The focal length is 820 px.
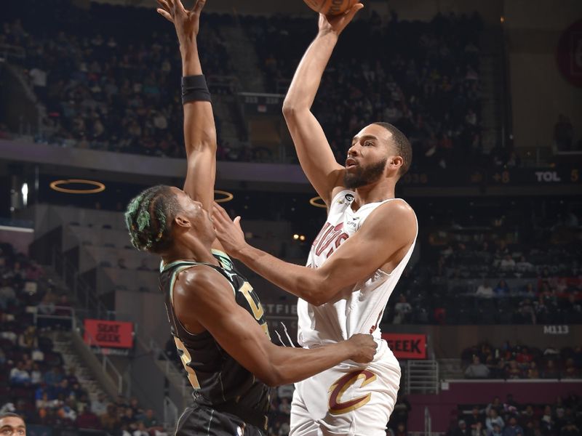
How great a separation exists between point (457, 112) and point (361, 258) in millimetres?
20147

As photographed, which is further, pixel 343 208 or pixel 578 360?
pixel 578 360

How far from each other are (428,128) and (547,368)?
25.8 feet

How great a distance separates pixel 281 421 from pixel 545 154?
1079 centimetres

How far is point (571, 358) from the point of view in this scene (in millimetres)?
17688

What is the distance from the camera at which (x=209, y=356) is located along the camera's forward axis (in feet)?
10.6

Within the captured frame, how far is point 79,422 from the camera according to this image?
15.2 meters

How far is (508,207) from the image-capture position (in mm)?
22141

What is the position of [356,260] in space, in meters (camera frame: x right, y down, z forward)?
(0.29, 0.19, 3.70)

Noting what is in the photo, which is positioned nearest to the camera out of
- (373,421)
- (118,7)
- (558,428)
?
(373,421)

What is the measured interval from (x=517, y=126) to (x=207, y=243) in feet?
70.9

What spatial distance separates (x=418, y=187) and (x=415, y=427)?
690cm

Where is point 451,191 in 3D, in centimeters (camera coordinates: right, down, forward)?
(419, -69, 2147)

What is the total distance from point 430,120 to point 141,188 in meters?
8.16

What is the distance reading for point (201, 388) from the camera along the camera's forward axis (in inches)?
130

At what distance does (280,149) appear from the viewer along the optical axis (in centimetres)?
2167

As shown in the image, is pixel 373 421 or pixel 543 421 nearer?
pixel 373 421

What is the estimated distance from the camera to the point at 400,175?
428 cm

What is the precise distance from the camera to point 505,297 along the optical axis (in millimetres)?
19125

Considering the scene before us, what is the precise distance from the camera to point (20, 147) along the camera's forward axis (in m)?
19.5

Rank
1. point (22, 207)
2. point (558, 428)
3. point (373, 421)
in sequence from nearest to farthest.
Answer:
point (373, 421) < point (558, 428) < point (22, 207)

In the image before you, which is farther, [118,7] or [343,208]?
[118,7]

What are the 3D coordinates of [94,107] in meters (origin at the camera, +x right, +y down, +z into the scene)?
(-5.15, -2.90, 21.58)
